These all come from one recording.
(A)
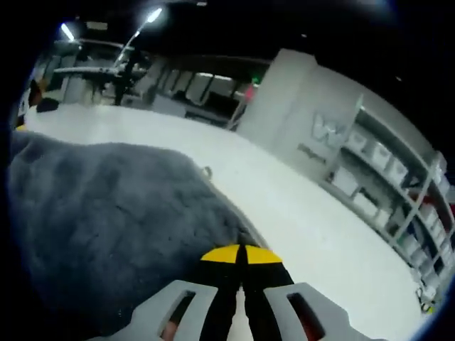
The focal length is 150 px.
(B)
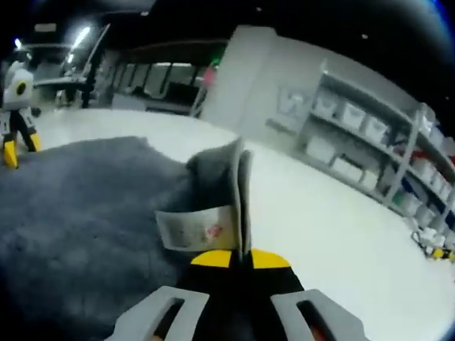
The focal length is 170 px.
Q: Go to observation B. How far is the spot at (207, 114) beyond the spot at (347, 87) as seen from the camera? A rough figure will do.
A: by 120 cm
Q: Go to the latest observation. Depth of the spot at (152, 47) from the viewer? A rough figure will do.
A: It's roughly 365 cm from the lens.
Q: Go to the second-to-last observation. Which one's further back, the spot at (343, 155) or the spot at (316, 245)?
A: The spot at (343, 155) is more distant.
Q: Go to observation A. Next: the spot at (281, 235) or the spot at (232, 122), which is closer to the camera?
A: The nearer one is the spot at (281, 235).
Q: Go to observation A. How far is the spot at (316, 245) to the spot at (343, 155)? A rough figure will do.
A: Estimated: 233 cm.
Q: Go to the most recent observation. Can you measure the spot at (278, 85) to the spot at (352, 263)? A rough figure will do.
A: I'd say 268 cm.
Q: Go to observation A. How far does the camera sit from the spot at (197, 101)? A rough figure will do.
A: Maybe 385 cm.
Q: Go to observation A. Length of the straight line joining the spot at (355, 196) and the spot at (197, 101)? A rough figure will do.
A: 430 cm
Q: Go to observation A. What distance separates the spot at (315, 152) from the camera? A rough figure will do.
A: Depth: 216 cm.
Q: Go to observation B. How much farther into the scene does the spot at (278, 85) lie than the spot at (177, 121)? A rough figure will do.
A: 155 cm behind.
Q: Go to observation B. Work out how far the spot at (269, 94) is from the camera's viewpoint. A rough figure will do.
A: Maybe 240 cm.
